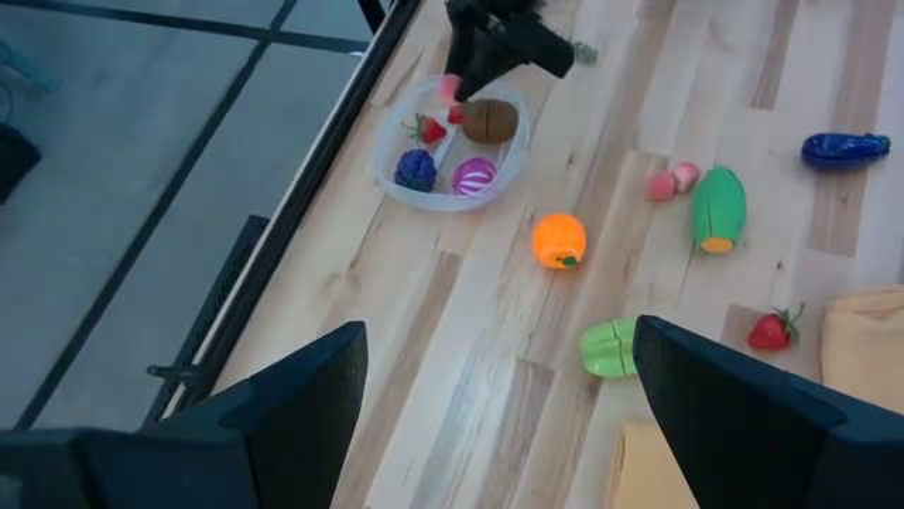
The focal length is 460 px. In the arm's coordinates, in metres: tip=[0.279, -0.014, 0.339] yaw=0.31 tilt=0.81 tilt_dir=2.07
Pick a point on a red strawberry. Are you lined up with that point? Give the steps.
Red strawberry: pixel (773, 337)
Where the gripper would land if it went straight down: (542, 440)
Gap right in the image: about 0.201 m
Gap up in the image: about 0.076 m
Image right, in the arm's axes = (cos(yaw), sin(yaw)) = (cos(0.31), sin(0.31)) = (0.952, 0.305)
Image up, in the arm's axes = (-sin(yaw), cos(yaw)) = (-0.305, 0.952)
Move = gap right * image right + gap up * image up = 0.201 * (0.952, 0.305) + 0.076 * (-0.305, 0.952) = (0.168, 0.134) m
New position = tip + move = (0.279, -0.014) + (0.168, 0.134) = (0.447, 0.120) m
Length of the move = sqrt(0.168^2 + 0.134^2) = 0.215 m
Lined up (within 0.02 m)? 0.215 >= 0.02, so no
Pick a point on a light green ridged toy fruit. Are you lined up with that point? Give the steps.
Light green ridged toy fruit: pixel (721, 200)
Where the gripper would land if it went straight down: (542, 440)
Gap right in the image: about 0.181 m
Gap up in the image: about 0.202 m
Image right, in the arm's axes = (cos(yaw), sin(yaw)) = (cos(0.31), sin(0.31)) = (0.952, 0.305)
Image up, in the arm's axes = (-sin(yaw), cos(yaw)) = (-0.305, 0.952)
Move = gap right * image right + gap up * image up = 0.181 * (0.952, 0.305) + 0.202 * (-0.305, 0.952) = (0.111, 0.248) m
New position = tip + move = (0.279, -0.014) + (0.111, 0.248) = (0.390, 0.234) m
Length of the move = sqrt(0.111^2 + 0.248^2) = 0.272 m
Lined up (within 0.02 m)? 0.272 >= 0.02, so no
